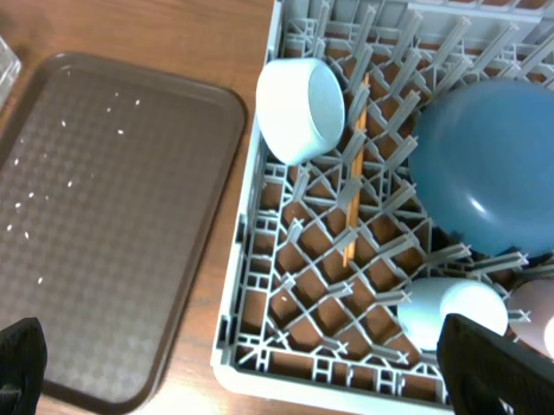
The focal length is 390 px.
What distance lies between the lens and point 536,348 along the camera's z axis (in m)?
0.38

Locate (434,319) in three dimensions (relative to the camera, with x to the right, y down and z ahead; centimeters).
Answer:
(14.1, 10.1, 35.9)

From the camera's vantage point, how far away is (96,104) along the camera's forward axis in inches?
19.52

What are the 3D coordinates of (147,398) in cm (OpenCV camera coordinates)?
(-13.6, 20.2, 39.3)

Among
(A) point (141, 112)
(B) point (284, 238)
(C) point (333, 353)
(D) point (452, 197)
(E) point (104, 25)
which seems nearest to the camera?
(D) point (452, 197)

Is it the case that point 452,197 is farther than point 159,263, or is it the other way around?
point 159,263

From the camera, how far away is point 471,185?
0.38 metres

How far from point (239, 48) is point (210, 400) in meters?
0.45

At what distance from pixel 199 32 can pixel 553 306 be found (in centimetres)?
52.5

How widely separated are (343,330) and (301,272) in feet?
0.25

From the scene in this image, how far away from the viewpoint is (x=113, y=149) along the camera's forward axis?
1.571 feet

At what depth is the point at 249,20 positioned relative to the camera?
0.55 metres

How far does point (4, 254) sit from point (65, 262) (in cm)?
7.8

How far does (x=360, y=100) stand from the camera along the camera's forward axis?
447 millimetres

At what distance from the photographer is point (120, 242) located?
17.55 inches

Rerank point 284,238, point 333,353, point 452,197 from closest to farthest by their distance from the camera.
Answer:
point 452,197 → point 333,353 → point 284,238

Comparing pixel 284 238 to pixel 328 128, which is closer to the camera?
pixel 328 128

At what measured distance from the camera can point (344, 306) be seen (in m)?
0.44

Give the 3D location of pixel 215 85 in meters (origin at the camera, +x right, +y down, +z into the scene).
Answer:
(-0.082, -0.161, 0.504)

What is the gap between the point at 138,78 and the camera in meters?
0.51

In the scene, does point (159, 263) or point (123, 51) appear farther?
point (123, 51)

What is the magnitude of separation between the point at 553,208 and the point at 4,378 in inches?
17.40

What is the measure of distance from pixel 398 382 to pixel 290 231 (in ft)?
0.64
